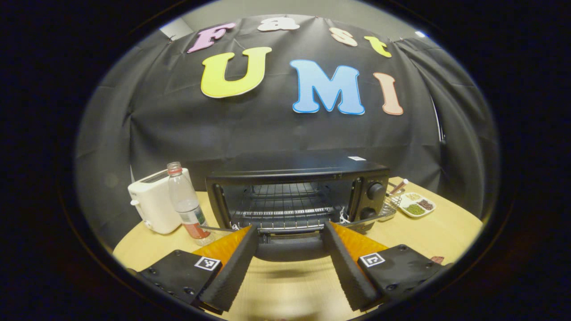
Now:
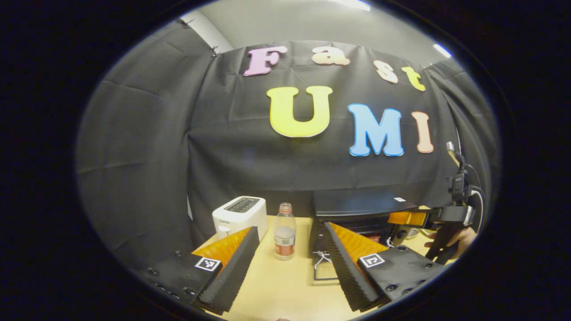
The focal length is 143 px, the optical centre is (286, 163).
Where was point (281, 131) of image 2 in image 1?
[210, 93]
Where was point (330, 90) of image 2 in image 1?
[269, 49]
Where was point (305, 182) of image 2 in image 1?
[238, 149]
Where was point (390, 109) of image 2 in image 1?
[345, 66]
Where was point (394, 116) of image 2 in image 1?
[350, 73]
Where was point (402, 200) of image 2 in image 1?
[359, 159]
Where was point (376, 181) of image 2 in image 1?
[331, 145]
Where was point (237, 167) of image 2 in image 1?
[170, 141]
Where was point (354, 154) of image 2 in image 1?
[298, 111]
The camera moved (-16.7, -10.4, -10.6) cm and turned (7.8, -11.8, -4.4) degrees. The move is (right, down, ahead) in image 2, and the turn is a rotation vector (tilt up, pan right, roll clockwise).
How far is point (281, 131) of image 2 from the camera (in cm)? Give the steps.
In image 1: (210, 93)
Lens distortion: too large to triangulate
Depth: about 69.3 cm
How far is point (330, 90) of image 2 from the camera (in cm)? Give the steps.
In image 1: (269, 49)
Lens distortion: too large to triangulate
Depth: about 67.4 cm
